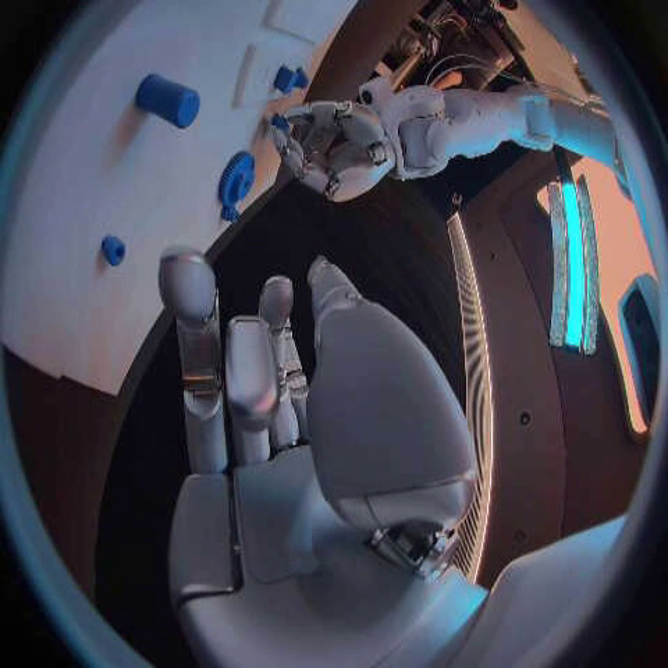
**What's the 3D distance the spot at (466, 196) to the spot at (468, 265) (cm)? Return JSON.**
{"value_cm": 87.7}

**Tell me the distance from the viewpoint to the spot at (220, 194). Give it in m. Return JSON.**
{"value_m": 0.186}

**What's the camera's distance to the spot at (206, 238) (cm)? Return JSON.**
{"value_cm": 21.3}

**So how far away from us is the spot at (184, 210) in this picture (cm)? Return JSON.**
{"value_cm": 13.9}

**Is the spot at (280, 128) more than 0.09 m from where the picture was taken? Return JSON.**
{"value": true}

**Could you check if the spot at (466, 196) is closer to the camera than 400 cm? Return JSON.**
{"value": true}

